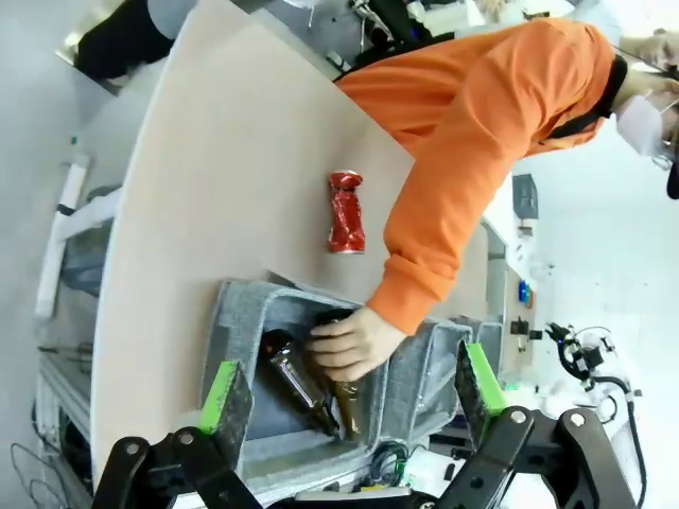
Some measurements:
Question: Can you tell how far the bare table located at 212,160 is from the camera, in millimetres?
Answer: 421 millimetres

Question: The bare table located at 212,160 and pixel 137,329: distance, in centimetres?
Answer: 20.7 centimetres

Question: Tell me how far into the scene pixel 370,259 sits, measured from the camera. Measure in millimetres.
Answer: 681 millimetres

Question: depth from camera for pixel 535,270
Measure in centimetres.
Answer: 267.9 centimetres

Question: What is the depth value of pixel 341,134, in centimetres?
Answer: 61.9 centimetres

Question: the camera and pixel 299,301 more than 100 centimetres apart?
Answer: No

